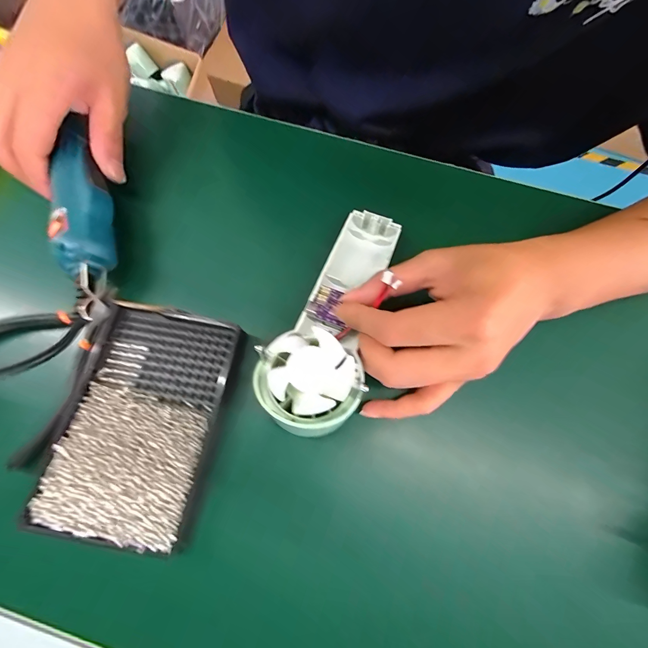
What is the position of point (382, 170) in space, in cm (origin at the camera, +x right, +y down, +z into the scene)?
(6.3, -16.3, 33.1)

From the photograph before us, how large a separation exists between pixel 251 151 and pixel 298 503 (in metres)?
0.454

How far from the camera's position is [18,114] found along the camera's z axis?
0.704 ft

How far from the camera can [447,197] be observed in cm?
29.8

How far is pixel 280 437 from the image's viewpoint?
1.709ft

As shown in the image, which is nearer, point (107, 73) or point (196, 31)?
point (107, 73)

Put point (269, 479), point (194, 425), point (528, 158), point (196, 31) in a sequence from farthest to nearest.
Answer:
point (196, 31) → point (269, 479) → point (528, 158) → point (194, 425)

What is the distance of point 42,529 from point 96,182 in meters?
0.222

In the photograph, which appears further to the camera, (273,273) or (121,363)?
(273,273)

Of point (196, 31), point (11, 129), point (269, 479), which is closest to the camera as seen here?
point (11, 129)

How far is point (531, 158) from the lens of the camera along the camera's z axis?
0.312 meters

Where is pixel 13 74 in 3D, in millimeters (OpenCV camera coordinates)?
(-205, -165, 212)

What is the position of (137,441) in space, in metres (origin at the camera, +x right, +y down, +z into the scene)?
(-0.112, 0.071, 0.190)

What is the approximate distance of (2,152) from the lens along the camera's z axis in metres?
0.225

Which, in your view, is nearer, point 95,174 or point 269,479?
point 95,174

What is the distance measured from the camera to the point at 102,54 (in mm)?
231

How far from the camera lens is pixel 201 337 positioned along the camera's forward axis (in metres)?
0.218

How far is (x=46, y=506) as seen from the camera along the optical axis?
176 millimetres

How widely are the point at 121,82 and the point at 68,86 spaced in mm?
38

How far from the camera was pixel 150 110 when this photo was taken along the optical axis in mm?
294

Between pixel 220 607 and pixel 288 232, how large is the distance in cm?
47.2

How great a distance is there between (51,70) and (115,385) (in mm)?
215

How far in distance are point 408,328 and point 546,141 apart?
26.4 centimetres
